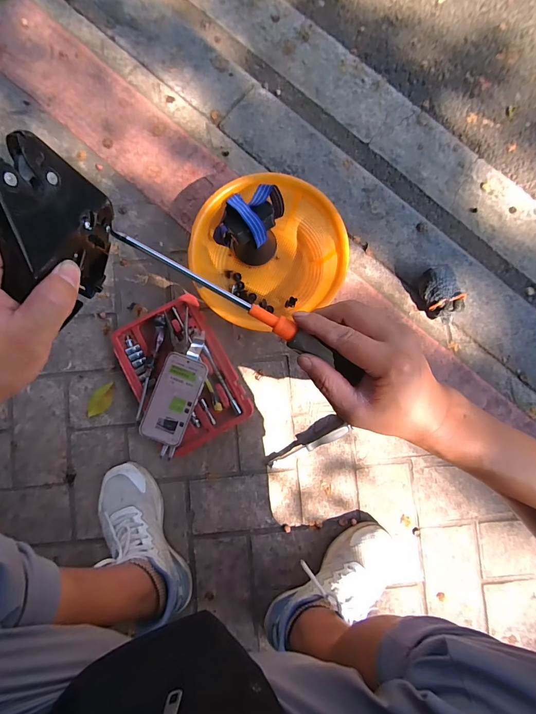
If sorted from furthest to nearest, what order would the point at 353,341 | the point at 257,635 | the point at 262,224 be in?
the point at 257,635 > the point at 262,224 > the point at 353,341

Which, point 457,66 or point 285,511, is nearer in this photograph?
point 285,511

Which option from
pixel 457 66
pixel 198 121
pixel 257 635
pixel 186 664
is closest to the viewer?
pixel 186 664

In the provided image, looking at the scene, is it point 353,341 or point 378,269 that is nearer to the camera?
point 353,341

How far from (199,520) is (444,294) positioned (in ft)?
2.045

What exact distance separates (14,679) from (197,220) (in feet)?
1.886

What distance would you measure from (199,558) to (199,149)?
0.803m

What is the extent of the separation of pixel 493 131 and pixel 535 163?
12.8 centimetres

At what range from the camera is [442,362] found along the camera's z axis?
2.144ft

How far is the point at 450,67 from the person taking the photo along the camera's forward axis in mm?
811

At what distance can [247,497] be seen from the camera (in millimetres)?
628

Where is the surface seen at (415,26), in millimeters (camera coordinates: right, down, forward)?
(368, -822, 825)

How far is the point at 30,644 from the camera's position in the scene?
0.968ft

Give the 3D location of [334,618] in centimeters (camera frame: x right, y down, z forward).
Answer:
(9.7, 38.5, 48.7)

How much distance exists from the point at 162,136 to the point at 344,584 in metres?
0.901

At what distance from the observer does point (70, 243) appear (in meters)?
0.213

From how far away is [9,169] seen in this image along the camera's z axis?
170 millimetres

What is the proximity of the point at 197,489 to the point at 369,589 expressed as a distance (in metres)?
0.350

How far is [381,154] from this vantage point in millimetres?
787

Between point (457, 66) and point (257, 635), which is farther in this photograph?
point (457, 66)

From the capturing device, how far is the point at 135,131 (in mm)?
676

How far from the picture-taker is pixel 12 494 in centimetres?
62.9

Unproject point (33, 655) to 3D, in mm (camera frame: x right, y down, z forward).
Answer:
(-207, 263, 292)
